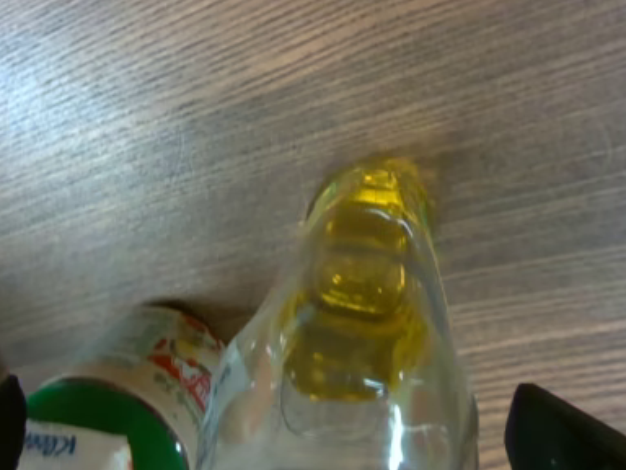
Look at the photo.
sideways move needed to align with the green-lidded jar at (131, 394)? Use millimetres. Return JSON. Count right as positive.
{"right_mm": -44}

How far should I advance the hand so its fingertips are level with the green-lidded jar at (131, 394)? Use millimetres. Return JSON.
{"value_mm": 60}

